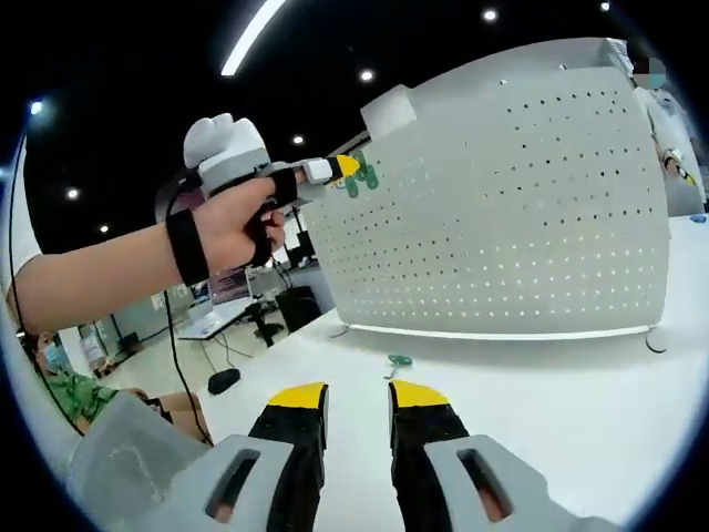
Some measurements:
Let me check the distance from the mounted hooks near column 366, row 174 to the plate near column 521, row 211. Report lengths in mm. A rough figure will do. 266
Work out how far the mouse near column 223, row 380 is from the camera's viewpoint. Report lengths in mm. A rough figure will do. 451
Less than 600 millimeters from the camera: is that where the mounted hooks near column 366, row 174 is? Yes.
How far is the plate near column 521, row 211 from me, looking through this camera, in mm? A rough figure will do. 245
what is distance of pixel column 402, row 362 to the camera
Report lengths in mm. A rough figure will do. 368
